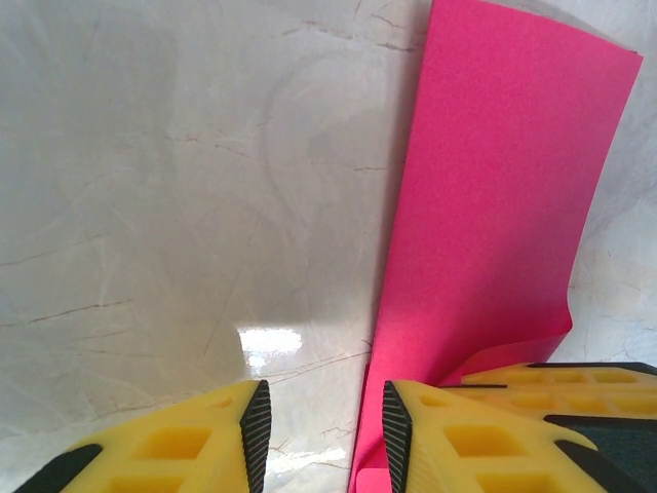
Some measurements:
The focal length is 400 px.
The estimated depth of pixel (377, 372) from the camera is 12 cm.
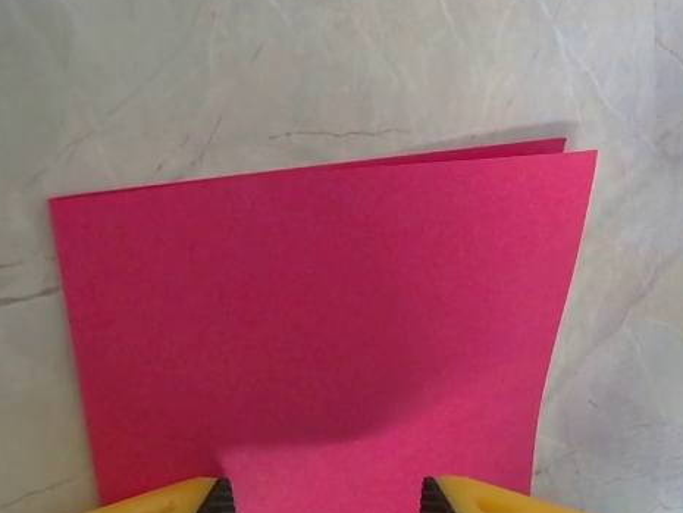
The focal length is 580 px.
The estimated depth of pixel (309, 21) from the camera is 8 cm.
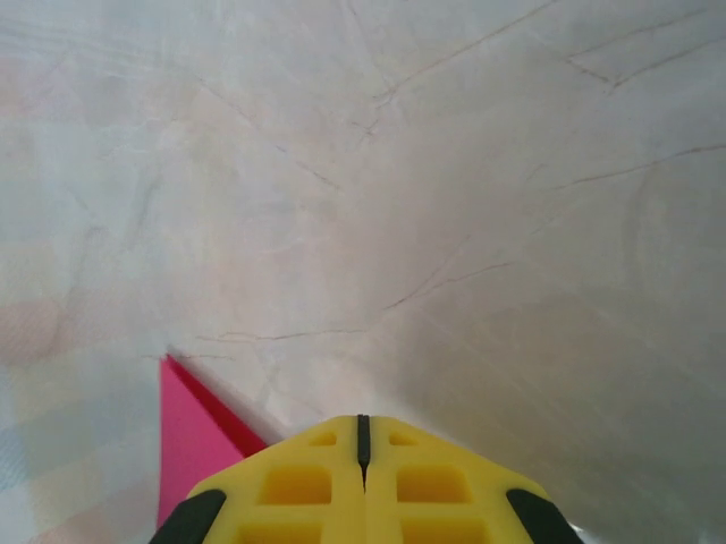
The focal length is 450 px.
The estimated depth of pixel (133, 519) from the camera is 22 cm.
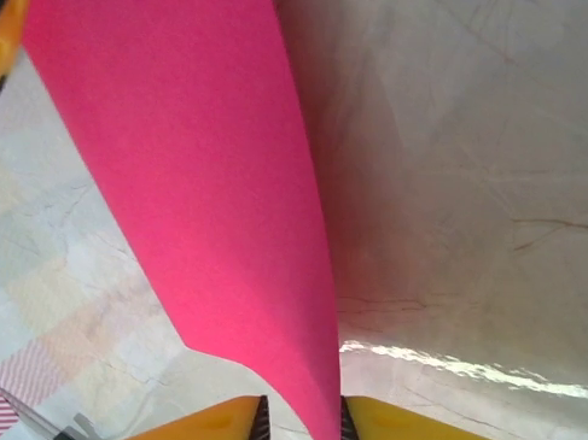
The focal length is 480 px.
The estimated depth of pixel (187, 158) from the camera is 11 cm.
